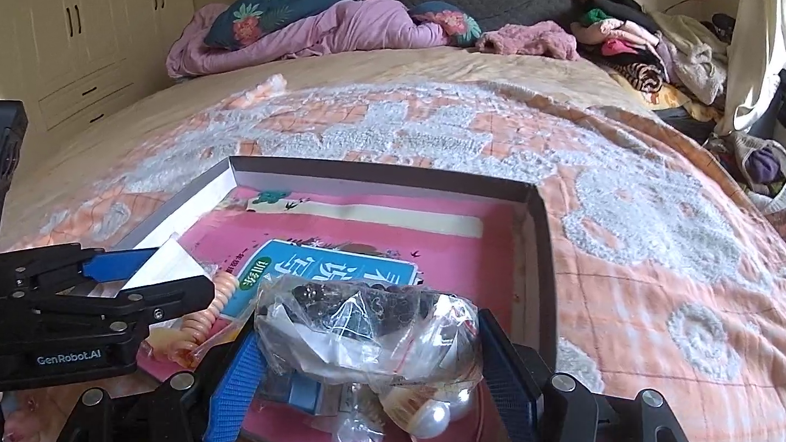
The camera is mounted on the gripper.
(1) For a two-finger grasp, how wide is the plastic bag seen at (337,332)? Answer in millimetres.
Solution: 30 mm.
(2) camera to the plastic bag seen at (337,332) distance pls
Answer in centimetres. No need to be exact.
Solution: 10 cm.
